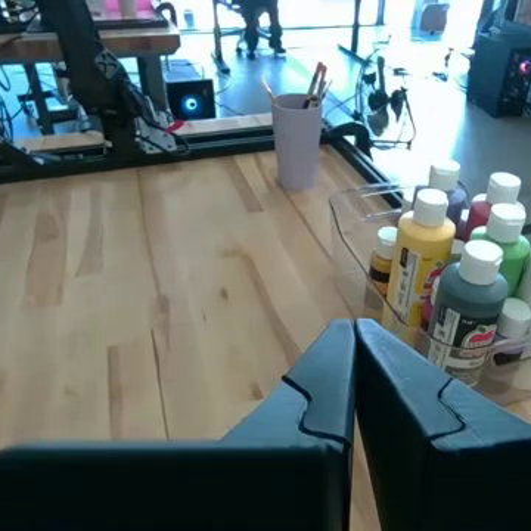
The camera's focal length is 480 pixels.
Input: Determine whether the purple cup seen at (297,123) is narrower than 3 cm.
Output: No
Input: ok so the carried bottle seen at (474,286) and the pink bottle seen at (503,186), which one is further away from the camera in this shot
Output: The pink bottle
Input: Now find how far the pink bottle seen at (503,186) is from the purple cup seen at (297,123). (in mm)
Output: Approx. 352 mm
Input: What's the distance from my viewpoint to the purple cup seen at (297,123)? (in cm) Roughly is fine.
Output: Approx. 68 cm
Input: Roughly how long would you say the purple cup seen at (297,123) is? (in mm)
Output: Approx. 141 mm
